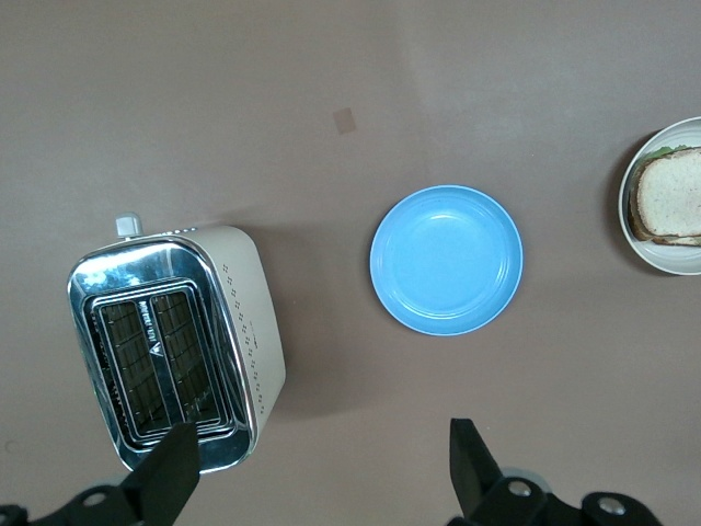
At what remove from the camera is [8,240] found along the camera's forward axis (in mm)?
582

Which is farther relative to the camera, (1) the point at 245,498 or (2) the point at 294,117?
(1) the point at 245,498

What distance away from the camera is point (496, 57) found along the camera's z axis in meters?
0.53

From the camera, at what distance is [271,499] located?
0.64 metres

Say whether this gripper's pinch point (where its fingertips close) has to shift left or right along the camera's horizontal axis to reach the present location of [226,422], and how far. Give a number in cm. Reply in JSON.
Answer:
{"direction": "left", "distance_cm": 11.8}

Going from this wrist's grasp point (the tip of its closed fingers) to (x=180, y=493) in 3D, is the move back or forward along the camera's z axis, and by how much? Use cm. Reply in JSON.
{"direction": "back", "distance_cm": 3.0}

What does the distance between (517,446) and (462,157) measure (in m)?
0.42

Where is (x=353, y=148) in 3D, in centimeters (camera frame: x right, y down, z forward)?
(-0.1, -15.6, 55.4)

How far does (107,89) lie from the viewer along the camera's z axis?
1.803ft

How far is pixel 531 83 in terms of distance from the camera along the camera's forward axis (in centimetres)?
53.8

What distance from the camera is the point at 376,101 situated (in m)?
0.55

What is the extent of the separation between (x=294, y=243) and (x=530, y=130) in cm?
34.3

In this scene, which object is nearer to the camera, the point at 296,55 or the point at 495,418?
the point at 296,55

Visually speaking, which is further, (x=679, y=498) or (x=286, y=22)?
(x=679, y=498)

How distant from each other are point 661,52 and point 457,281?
382 millimetres

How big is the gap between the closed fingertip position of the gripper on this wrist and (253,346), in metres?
0.31

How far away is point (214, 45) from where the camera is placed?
539 mm

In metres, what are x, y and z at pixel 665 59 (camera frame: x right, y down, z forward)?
(0.392, -0.261, 0.530)

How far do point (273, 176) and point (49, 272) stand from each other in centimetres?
34.3

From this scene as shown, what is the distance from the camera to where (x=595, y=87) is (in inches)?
21.12

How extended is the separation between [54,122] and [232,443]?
479 mm

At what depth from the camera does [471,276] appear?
1.857 feet

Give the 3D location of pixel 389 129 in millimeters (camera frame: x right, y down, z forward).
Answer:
(46, -179, 550)

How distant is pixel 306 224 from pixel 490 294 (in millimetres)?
263

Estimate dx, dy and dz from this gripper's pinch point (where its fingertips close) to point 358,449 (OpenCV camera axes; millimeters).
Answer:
(17, 205, 457)
